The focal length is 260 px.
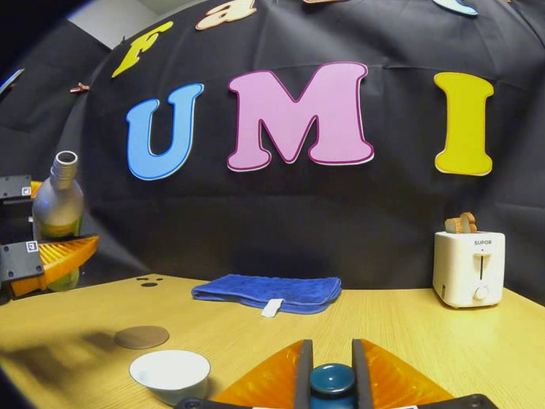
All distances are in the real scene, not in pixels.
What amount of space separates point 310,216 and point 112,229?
2.559ft

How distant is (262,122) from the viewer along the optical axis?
0.643 metres

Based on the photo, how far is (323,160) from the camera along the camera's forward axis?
0.608 meters

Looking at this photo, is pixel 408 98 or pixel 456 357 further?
pixel 408 98

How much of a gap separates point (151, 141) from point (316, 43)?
1.954ft

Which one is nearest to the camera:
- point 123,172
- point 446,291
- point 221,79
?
point 446,291

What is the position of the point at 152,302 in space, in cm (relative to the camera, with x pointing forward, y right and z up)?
(55.3, -32.3, -26.4)

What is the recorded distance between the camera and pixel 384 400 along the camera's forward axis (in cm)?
5.9

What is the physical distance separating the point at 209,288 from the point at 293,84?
649 millimetres

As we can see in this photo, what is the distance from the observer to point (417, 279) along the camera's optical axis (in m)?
0.570

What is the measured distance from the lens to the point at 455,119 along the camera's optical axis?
0.468 metres

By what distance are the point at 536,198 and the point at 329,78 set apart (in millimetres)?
651

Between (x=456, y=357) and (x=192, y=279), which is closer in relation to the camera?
(x=456, y=357)

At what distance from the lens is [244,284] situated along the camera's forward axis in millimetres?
665

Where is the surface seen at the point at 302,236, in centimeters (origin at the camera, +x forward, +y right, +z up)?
(65.7, 7.8, -9.6)

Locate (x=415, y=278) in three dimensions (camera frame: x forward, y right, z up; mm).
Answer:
(571, 378, -224)

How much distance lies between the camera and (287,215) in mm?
662

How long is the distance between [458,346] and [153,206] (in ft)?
2.899

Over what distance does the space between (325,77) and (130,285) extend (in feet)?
2.977

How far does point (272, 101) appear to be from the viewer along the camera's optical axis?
62.8 centimetres

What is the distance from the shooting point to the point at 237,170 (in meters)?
0.682

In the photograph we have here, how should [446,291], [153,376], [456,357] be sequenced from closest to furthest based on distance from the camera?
[153,376], [456,357], [446,291]

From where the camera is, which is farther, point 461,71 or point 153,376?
point 461,71
